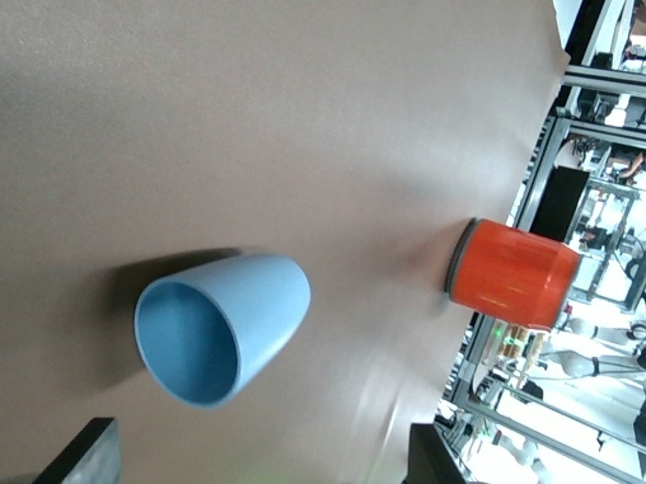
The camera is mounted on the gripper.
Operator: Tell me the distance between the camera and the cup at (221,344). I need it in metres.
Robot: 0.317 meters
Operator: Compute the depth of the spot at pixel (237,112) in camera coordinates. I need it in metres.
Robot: 0.306 meters
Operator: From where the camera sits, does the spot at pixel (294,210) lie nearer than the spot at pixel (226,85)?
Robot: no
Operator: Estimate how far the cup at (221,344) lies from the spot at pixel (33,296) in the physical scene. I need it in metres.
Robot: 0.124 meters
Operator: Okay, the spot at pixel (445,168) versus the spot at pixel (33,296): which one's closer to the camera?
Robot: the spot at pixel (33,296)
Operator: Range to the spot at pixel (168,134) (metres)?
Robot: 0.265 meters
